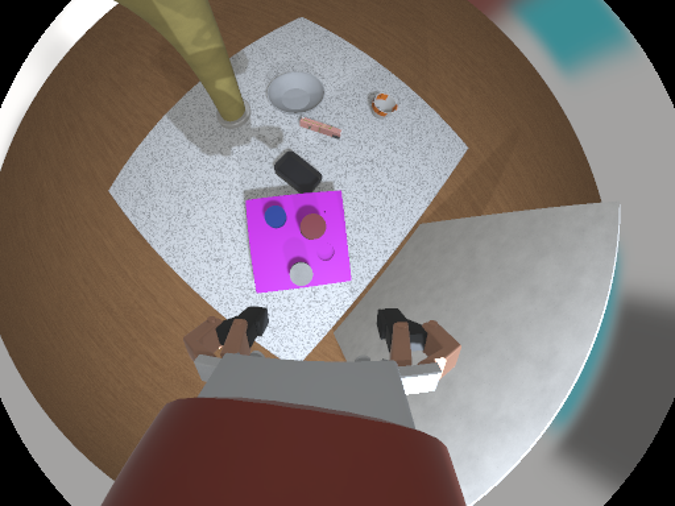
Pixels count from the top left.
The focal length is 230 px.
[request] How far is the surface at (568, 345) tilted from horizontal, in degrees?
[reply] 90
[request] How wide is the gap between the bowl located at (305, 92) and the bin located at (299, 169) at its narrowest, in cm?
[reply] 9.9
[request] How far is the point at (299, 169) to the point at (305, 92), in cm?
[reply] 23.2
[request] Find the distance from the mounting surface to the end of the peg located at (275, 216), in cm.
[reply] 3.0
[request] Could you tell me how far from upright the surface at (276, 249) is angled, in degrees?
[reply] 90
